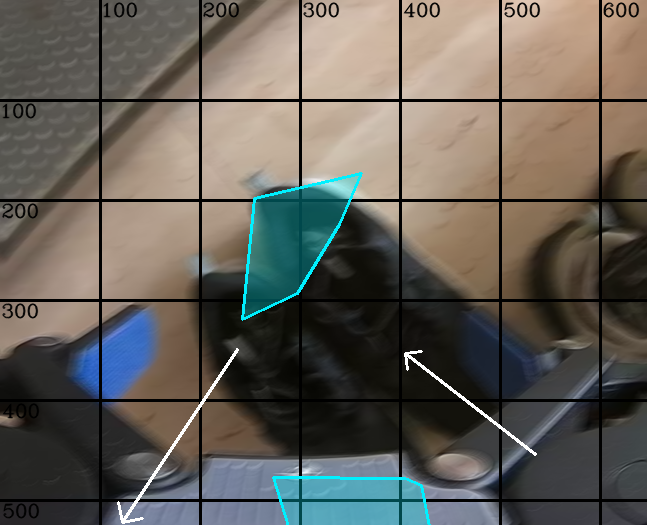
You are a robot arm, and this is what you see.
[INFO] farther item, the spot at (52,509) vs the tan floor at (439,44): tan floor at (439,44)
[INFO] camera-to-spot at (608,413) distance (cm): 8.8
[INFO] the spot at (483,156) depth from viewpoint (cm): 43.7
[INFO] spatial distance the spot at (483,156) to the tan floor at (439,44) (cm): 11.3
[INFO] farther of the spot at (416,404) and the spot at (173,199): spot at (173,199)
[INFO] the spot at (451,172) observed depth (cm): 44.0
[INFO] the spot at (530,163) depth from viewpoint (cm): 43.0
